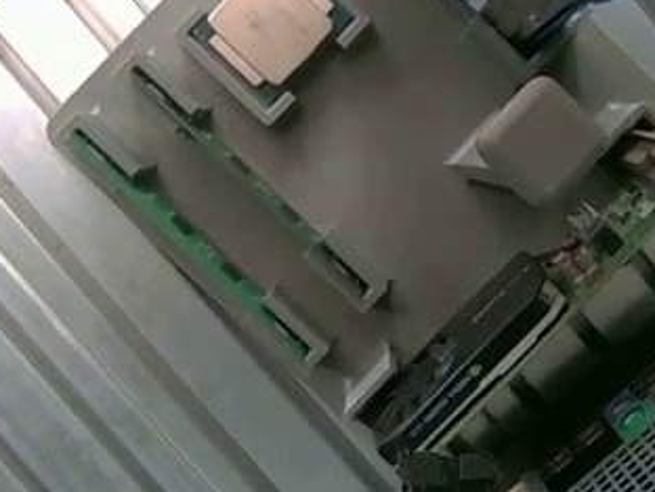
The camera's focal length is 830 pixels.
Operator: Estimate the camera's range to the spot at (x=364, y=345). (Unit: centimeters) Format: JSON
Robot: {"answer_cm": 37.6}
Operator: Say whether the spot at (x=339, y=308) is located less than 18cm from the camera that shot this. Format: JSON
Robot: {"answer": false}
Operator: The spot at (x=215, y=171): more than 90cm from the lens or not? Format: JSON
Robot: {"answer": false}
Operator: i need the depth for the spot at (x=57, y=400)
(Unit: centimeters) Format: JSON
Robot: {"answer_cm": 39.2}
Operator: Estimate the distance between the camera and the spot at (x=168, y=89). (Unit: centimeters) Format: JSON
Robot: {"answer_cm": 35.0}
Operator: camera distance: the spot at (x=546, y=47) less than the spot at (x=534, y=429)? Format: JSON
Robot: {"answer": true}
Operator: Distance from the spot at (x=57, y=400) to the spot at (x=534, y=429)? (Unit: centimeters) Format: JSON
Robot: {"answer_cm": 21.6}
